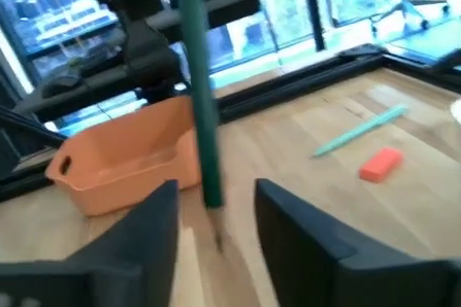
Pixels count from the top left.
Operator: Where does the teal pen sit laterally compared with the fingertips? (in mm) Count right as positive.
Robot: 234
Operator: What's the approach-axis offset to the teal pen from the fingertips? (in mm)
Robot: 304
